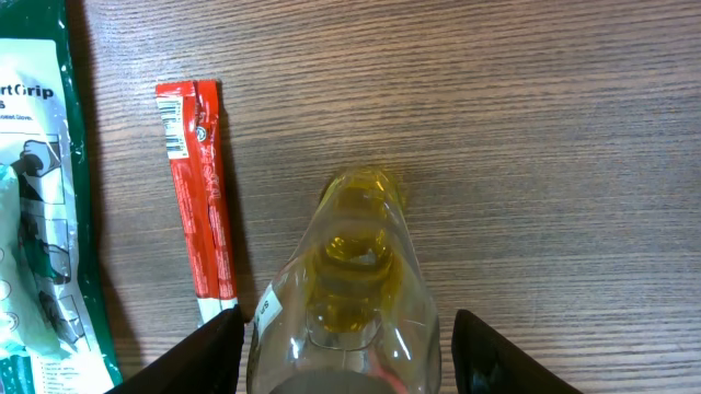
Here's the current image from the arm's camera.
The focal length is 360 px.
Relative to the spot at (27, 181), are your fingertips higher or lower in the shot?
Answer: lower
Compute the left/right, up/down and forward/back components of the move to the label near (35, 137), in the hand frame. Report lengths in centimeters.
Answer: 16.7 left, then 2.2 up, then 11.1 forward
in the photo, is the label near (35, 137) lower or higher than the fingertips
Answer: higher
